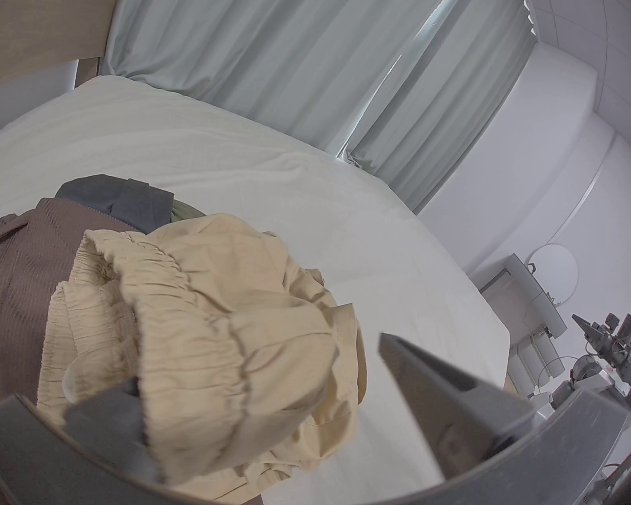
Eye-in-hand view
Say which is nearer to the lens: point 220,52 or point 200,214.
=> Measured from the camera, the closer of point 220,52 and point 200,214 is point 200,214.
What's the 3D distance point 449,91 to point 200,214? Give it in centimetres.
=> The vector from point 449,91 to point 200,214 has a length of 190.5 cm.
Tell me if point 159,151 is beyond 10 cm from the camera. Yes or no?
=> Yes.
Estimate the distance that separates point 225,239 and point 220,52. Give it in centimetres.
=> The real-world distance between point 225,239 and point 220,52 is approximately 100.6 cm.
